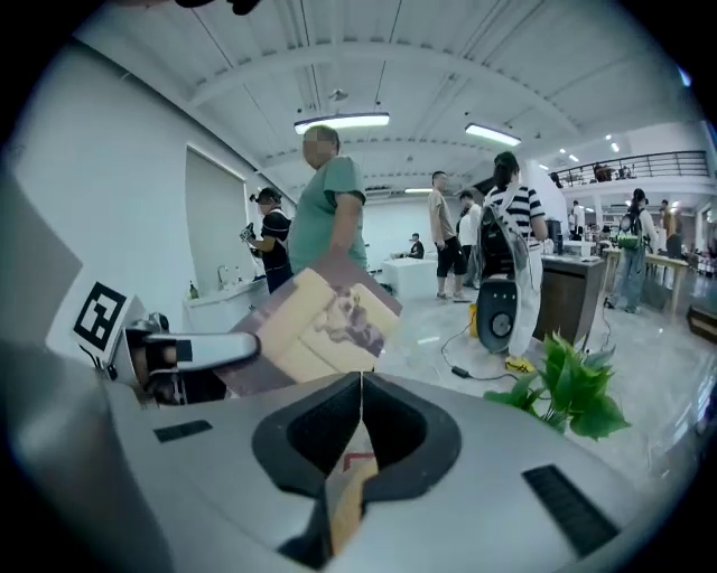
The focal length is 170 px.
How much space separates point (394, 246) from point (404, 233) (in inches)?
21.73

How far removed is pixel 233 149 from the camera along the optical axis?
1669 mm

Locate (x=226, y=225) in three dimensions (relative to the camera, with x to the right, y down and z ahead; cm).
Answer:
(-196.9, -90.9, 202.2)

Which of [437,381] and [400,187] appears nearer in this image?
[437,381]

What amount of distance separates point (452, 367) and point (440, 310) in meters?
1.14

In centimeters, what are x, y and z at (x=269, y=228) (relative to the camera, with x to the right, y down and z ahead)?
(-80.6, -51.6, 134.2)

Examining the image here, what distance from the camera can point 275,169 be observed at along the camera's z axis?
2.86 metres

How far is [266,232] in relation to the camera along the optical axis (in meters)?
1.36

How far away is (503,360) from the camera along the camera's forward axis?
3.373ft

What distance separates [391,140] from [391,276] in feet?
8.70

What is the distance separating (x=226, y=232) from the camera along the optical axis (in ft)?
6.64

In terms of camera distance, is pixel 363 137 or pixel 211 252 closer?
pixel 211 252

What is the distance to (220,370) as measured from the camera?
11.3 cm

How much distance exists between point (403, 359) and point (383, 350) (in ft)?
0.75

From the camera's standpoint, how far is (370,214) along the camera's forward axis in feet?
16.40

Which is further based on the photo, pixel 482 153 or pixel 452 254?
pixel 482 153

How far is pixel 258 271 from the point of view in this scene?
2.85 meters
